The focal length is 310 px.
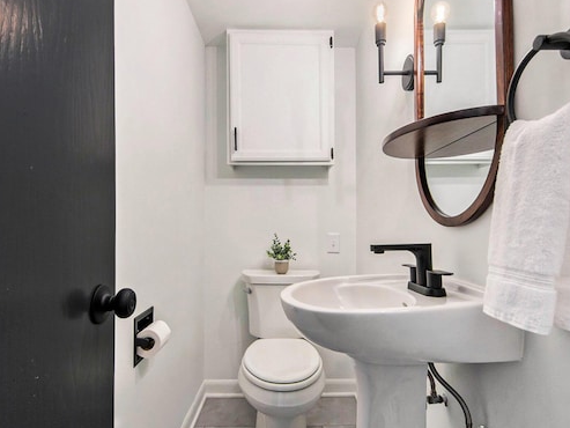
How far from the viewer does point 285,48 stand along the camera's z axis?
6.10ft

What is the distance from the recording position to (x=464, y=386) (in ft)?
2.90

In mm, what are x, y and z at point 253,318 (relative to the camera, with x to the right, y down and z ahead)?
(-182, 612, 1836)

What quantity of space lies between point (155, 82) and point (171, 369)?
1212 millimetres

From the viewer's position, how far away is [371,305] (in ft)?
3.42

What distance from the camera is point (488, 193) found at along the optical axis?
766mm

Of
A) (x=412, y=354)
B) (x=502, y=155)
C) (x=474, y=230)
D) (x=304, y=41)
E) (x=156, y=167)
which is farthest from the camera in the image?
(x=304, y=41)

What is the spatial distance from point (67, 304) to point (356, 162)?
6.00 ft

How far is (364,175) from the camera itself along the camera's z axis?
1.86 metres

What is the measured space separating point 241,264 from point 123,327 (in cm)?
106

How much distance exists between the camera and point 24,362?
1.24 ft

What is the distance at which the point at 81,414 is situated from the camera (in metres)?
0.49

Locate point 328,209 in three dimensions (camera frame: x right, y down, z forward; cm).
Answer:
(28, -3, 203)

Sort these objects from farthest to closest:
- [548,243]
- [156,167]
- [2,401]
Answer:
1. [156,167]
2. [548,243]
3. [2,401]

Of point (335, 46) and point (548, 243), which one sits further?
point (335, 46)

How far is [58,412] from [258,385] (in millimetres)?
947

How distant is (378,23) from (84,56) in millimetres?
1007

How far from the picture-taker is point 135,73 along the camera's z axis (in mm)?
1080

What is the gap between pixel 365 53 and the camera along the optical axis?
6.01ft

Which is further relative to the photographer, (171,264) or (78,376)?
(171,264)

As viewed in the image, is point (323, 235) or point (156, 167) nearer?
point (156, 167)

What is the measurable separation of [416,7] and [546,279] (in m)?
1.05

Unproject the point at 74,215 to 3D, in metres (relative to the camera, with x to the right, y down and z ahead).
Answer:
(-0.32, 0.00, 0.48)
